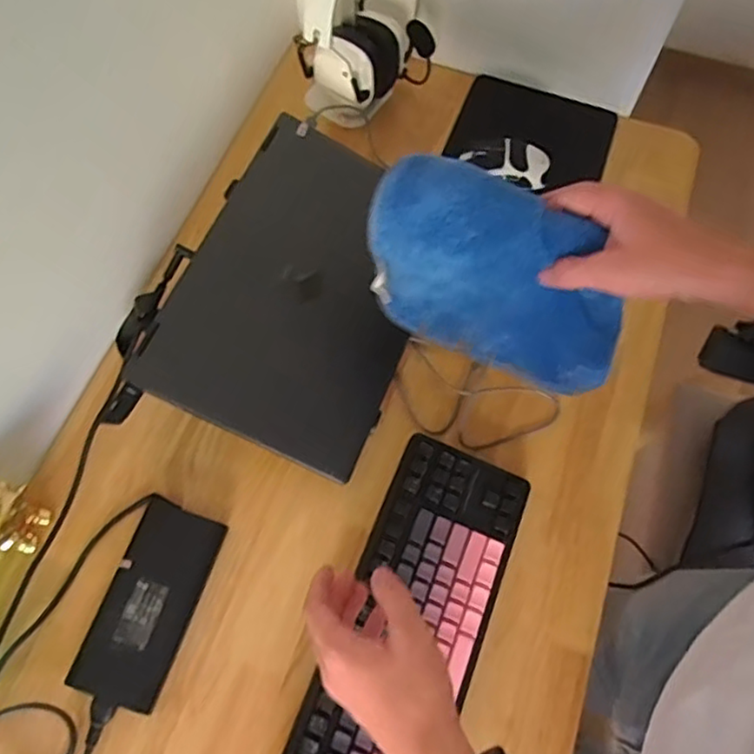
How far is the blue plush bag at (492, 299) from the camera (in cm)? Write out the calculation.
Edges: (367, 218), (621, 324)
True size ~ 22.9 cm
Apparent size = sqrt((621 - 367)**2 + (324 - 218)**2) = 275 px
Focal length ~ 640 px
Distance = focal length * true size / apparent size = 640 * 22.9 / 275 = 53.3 cm
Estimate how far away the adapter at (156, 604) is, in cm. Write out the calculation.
Edges: (191, 513), (105, 703)
True size ~ 20.5 cm
Apparent size = sqrt((191 - 105)**2 + (703 - 513)**2) = 209 px
Distance = focal length * true size / apparent size = 640 * 20.5 / 209 = 62.8 cm
